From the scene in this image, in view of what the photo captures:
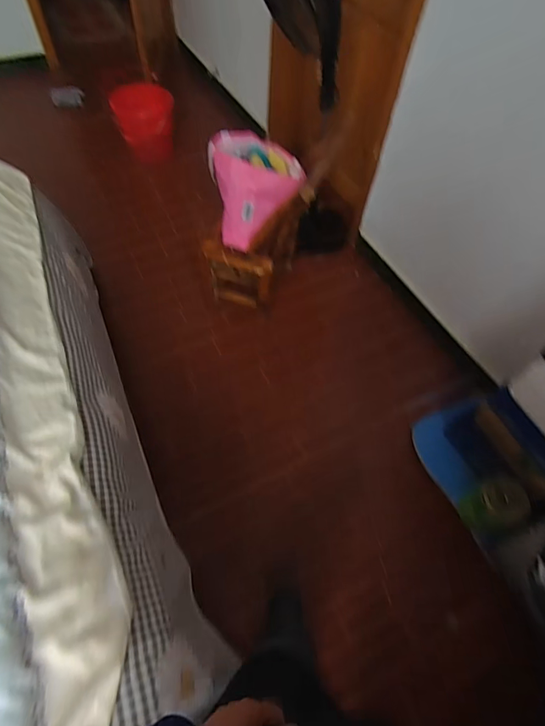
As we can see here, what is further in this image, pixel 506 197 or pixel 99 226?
pixel 99 226

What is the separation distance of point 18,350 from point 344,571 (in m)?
1.036

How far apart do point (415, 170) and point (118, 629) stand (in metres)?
1.568

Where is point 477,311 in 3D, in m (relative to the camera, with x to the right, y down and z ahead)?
(0.709, -0.180, 1.396)

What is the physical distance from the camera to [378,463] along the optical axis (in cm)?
133.3

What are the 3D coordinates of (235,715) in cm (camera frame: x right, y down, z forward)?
(-3.5, 33.3, 38.0)

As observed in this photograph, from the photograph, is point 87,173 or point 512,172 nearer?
point 512,172

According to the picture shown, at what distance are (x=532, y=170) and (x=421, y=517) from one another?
3.378ft

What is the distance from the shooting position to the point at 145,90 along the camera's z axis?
183.6cm

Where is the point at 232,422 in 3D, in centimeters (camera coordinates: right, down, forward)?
(-14.1, 20.7, 140.3)

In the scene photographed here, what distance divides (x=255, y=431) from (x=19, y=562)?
0.837m

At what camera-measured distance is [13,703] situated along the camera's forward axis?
53.1 centimetres

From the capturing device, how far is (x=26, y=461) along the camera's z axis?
0.729 meters

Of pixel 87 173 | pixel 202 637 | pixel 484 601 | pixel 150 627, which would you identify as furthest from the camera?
pixel 87 173

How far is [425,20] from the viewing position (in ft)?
3.900

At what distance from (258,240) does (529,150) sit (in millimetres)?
789

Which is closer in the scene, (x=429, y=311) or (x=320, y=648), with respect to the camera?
(x=320, y=648)

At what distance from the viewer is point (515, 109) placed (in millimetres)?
1073

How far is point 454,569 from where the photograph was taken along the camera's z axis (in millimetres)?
1124

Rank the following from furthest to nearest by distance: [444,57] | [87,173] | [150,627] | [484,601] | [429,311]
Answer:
1. [87,173]
2. [429,311]
3. [444,57]
4. [484,601]
5. [150,627]

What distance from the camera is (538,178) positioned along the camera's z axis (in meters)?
1.079

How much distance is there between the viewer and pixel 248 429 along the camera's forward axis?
4.573 ft

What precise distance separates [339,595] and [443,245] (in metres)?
1.207
